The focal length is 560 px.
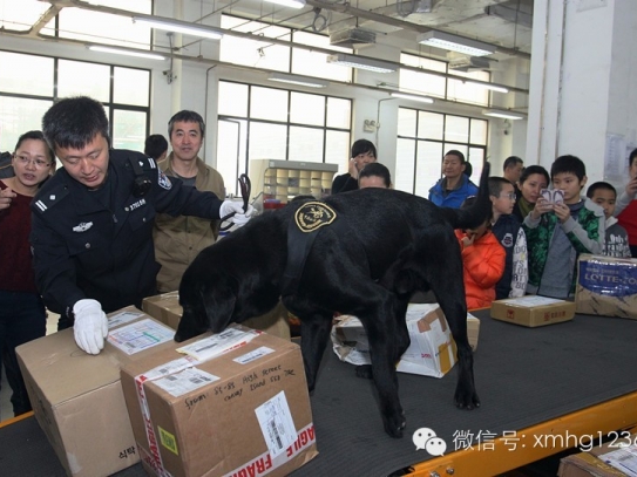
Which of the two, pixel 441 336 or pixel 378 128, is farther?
pixel 378 128

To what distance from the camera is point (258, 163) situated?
11.4m

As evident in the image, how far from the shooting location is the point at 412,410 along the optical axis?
1.69 meters

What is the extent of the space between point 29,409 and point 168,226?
3.19 ft

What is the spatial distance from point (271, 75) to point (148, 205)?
10.0 m

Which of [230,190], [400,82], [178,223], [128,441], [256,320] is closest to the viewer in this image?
[128,441]

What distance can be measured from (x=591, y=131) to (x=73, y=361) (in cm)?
447

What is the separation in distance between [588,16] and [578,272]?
279 centimetres

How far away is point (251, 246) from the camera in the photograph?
5.35 feet

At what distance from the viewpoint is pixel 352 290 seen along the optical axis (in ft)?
4.93

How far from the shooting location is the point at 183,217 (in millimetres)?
2760

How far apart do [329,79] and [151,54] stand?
4.42 m

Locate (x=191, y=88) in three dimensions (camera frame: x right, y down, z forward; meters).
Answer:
(-2.58, -3.06, 11.51)

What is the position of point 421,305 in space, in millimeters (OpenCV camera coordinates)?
(446, 289, 2419)

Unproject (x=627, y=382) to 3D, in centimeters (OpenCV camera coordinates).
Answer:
(108, 51, 195)

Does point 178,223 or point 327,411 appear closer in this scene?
point 327,411

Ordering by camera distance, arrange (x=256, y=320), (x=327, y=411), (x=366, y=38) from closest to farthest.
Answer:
(x=327, y=411), (x=256, y=320), (x=366, y=38)

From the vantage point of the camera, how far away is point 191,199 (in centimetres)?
208

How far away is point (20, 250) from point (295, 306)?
3.90 ft

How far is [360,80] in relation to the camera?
46.1ft

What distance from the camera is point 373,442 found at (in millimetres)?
1488

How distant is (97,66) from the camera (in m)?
11.0

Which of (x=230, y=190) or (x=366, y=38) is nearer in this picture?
(x=366, y=38)
